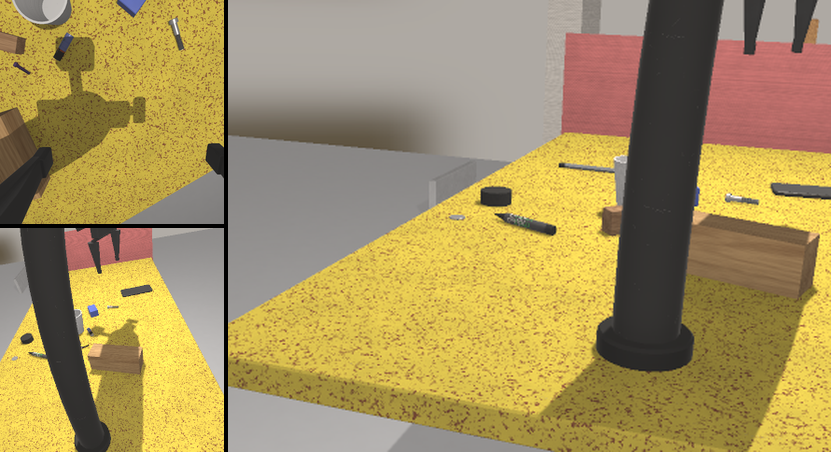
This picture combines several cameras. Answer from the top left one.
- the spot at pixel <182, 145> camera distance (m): 0.414
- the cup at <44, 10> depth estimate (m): 0.337
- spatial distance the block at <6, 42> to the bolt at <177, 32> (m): 0.288
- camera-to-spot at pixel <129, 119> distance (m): 0.397
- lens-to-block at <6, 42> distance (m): 0.320
